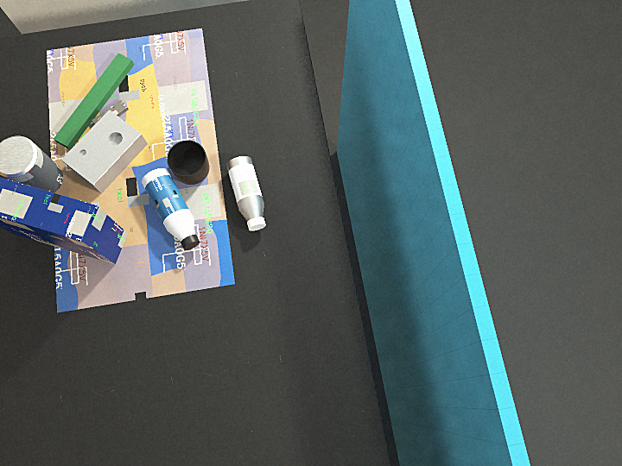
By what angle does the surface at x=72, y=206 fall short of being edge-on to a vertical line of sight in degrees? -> 90
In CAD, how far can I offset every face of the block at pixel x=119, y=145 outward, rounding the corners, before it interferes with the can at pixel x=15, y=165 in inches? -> 0.6
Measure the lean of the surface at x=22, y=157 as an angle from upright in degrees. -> 90
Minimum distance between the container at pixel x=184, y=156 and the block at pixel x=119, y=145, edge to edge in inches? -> 2.5
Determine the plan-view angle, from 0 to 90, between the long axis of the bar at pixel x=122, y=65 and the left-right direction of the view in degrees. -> 60
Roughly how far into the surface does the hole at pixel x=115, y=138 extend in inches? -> 0.6
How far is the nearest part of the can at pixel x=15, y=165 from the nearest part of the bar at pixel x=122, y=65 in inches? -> 1.4
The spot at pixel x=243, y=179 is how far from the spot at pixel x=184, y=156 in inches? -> 5.3
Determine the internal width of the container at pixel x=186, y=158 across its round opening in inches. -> 2.5
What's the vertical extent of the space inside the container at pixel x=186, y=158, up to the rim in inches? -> 1.6
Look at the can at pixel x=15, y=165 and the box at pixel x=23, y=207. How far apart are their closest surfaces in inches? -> 0.5
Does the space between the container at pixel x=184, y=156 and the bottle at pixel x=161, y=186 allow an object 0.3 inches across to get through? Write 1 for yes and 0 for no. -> 0
